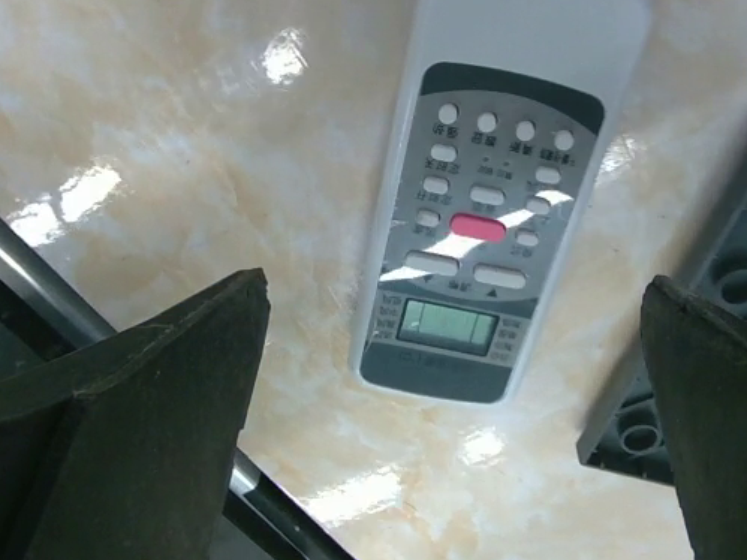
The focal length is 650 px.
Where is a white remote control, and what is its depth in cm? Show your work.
Pixel: (532, 20)
Endpoints: (390, 153), (589, 197)
Span in the image = √((589 - 390)² + (197 - 153)²) = 204 px
Actual span ≈ 5.3 cm
Distance from the camera = focal length × actual span / span in the image = 650 × 5.3 / 204 = 16.9 cm
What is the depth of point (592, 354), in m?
0.21
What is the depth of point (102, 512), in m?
0.08
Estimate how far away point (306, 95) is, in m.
0.17
